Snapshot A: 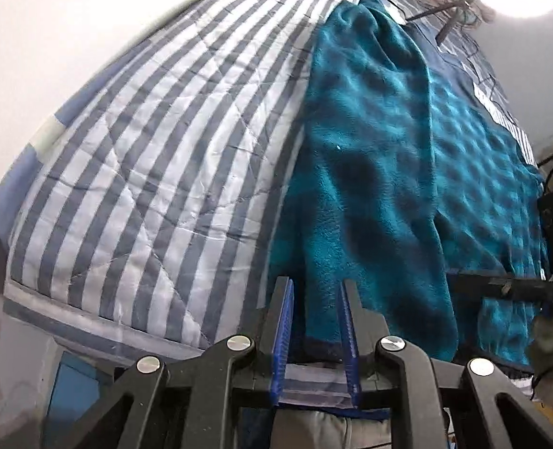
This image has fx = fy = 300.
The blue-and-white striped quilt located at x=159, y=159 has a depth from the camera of 20.1cm.
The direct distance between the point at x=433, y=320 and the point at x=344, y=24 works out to 36.3cm.
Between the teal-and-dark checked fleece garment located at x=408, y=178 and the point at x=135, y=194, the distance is 23.2cm.
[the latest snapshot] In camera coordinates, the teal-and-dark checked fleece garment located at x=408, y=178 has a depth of 25.6cm.
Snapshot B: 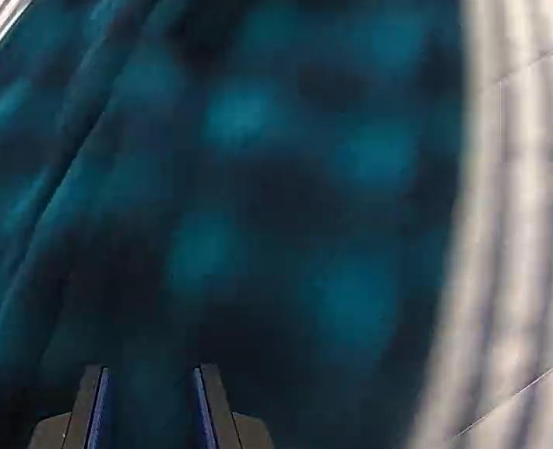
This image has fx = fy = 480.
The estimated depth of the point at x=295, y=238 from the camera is 14.8cm.
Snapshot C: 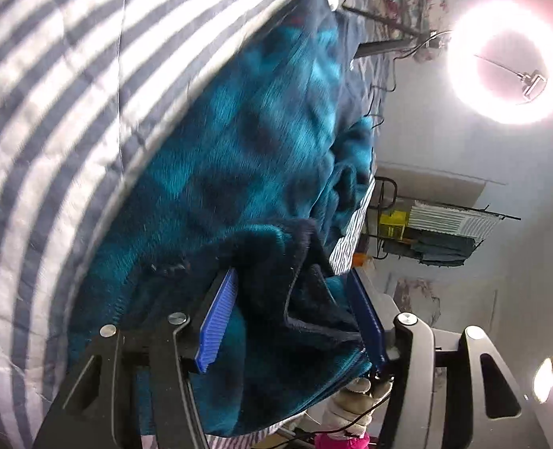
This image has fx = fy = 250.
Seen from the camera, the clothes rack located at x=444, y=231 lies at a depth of 221.1cm.
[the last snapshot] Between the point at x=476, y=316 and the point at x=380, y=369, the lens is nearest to the point at x=380, y=369.
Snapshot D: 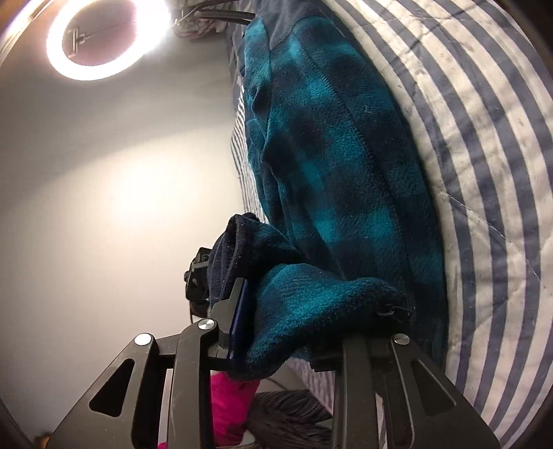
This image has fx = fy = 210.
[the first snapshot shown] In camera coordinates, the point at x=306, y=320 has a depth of 18.3cm.
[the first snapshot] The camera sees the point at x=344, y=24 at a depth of 31.8cm.
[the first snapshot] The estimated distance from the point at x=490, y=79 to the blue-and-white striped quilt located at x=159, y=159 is 134.4cm.
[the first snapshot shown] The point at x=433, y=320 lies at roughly 20.6cm from the camera.
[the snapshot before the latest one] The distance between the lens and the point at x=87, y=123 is 7.2cm.
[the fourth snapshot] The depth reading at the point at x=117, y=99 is 56.1cm.
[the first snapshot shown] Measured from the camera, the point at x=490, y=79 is 90.6cm away.
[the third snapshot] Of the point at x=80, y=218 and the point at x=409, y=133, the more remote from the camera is the point at x=409, y=133.
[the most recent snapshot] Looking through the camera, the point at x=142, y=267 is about 55.4cm away.
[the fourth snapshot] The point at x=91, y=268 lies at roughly 49.1cm from the camera.
